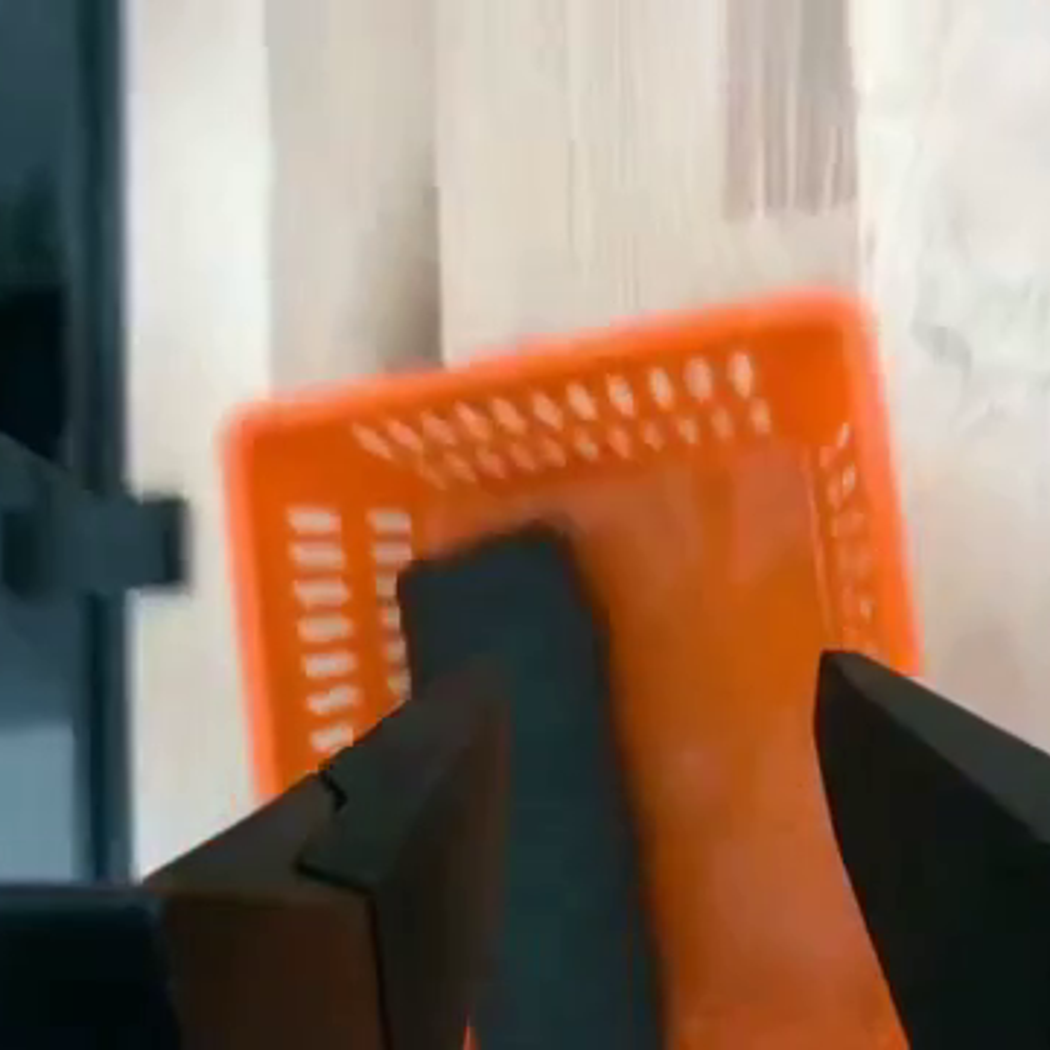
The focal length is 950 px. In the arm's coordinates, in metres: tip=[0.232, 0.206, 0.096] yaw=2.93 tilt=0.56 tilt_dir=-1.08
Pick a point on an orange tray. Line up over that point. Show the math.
Orange tray: pixel (675, 436)
Spot straight below the gripper: (778, 647)
Error right in the image ≈ -0.016 m
Error up in the image ≈ 0.041 m
Image right, in the arm's axes = (cos(yaw), sin(yaw)) = (cos(2.93), sin(2.93)) = (-0.978, 0.210)
Image up, in the arm's axes = (-sin(yaw), cos(yaw)) = (-0.210, -0.978)
Move = error right × image right + error up × image up = -0.016 × (-0.978, 0.210) + 0.041 × (-0.210, -0.978) = (0.007, -0.043) m
Target = tip + move = (0.232, 0.206) + (0.007, -0.043) = (0.239, 0.163) m
Distance to move = √(0.007² + (-0.043)²) = 0.044 m
Lined up before moving (within 0.02 m)? 0.044 ≥ 0.02, so no
